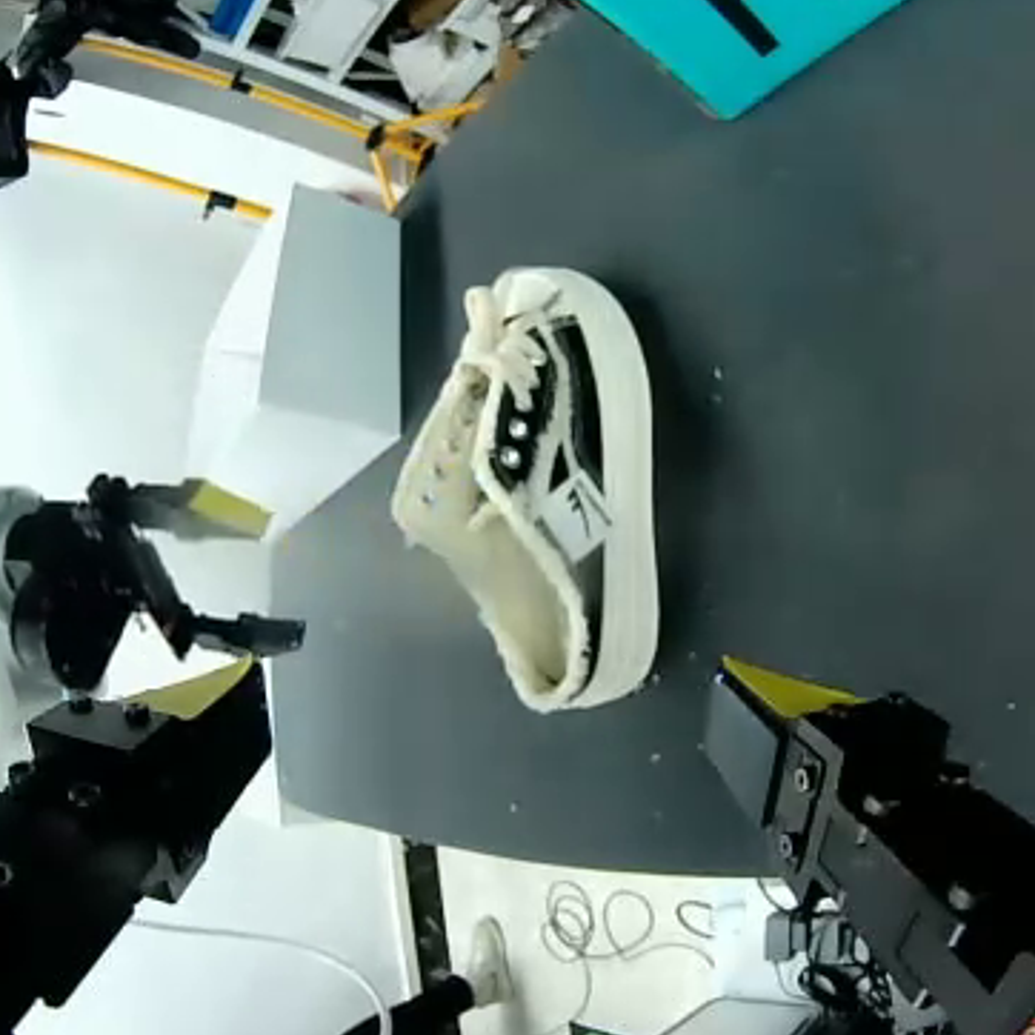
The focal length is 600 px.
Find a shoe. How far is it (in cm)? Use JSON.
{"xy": [524, 484], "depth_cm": 28.4}
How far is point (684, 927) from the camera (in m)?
0.897
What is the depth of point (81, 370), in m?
1.455
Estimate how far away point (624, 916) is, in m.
1.018
